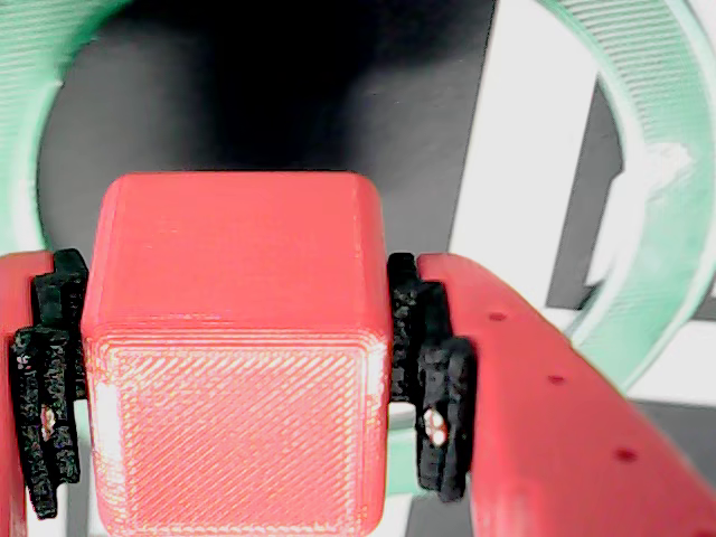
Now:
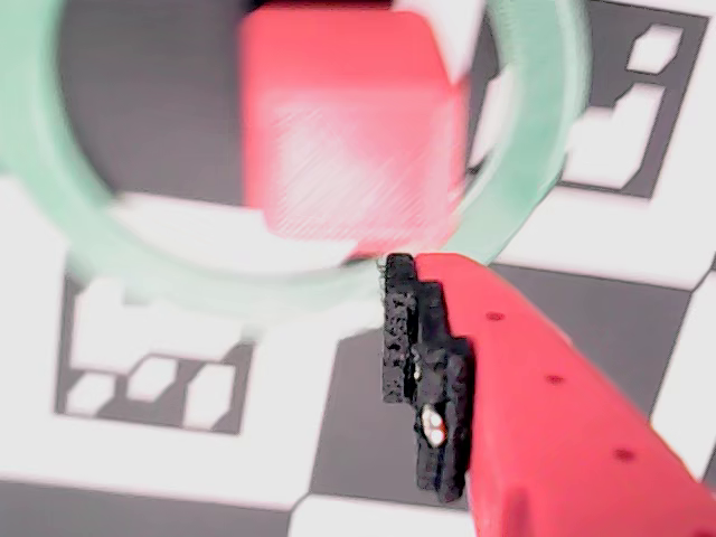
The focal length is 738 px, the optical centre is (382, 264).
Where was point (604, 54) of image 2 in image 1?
out of view
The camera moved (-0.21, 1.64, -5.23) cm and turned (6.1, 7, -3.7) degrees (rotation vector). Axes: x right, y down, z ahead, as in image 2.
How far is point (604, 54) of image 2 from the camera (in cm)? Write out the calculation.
Match in image 1: out of view, so can't triangulate
Depth ≈ 11.8 cm
